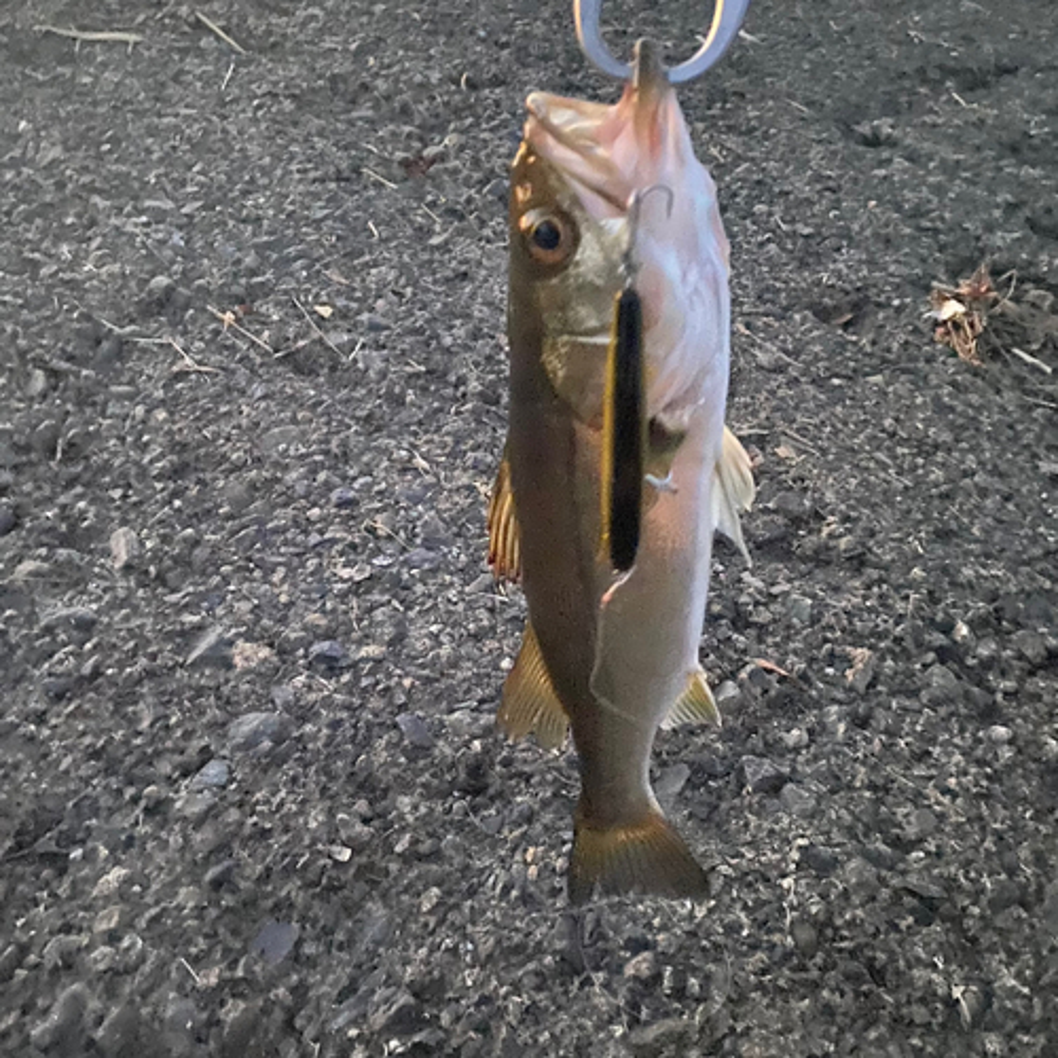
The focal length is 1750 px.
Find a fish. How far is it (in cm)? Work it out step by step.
Position in the image: (557, 460)
Edges: (614, 891), (640, 47)
Apparent size = √((640 - 614)² + (891 - 47)²) = 844 px
Real size ≈ 30.5 cm
Depth = focal length × real size / apparent size = 1750 × 30.5 / 844 = 63.2 cm
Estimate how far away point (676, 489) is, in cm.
63.4
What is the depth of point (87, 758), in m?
0.931
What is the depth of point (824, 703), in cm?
94.4
